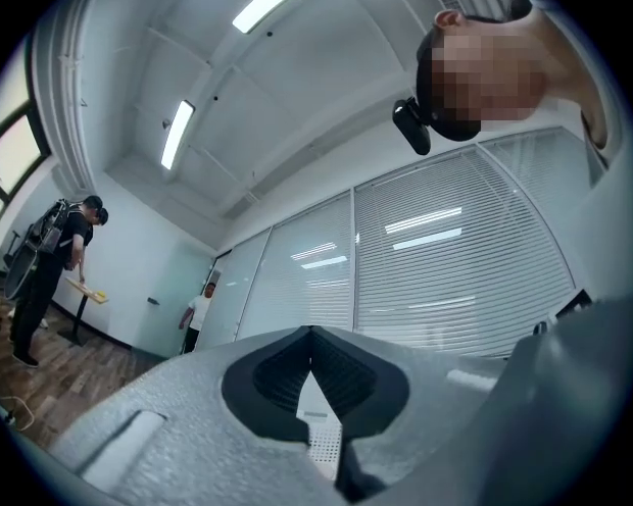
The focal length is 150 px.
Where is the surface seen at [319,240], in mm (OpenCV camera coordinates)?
(21, -104, 1245)

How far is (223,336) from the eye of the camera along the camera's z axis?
1388 mm

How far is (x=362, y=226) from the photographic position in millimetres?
1031

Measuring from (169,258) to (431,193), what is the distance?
388.7cm

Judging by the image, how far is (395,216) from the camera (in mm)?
914

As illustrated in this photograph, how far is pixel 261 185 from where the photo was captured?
2.71 meters

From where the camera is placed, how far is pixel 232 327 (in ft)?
4.44

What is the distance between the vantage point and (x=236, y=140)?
75.29 inches

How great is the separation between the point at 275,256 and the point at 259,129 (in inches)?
74.20

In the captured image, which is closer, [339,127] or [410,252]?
[410,252]

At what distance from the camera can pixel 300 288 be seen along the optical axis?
1091mm

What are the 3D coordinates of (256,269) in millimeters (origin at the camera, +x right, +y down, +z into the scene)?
(-648, 184, 1601)

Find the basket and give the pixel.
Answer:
(322,444)

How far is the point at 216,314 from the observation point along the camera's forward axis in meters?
1.72

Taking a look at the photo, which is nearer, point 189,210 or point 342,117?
point 342,117

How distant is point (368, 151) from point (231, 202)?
112.97 inches

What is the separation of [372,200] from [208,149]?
2793 millimetres

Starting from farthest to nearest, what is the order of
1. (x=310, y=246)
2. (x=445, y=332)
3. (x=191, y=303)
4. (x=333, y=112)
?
(x=191, y=303) > (x=333, y=112) > (x=310, y=246) > (x=445, y=332)
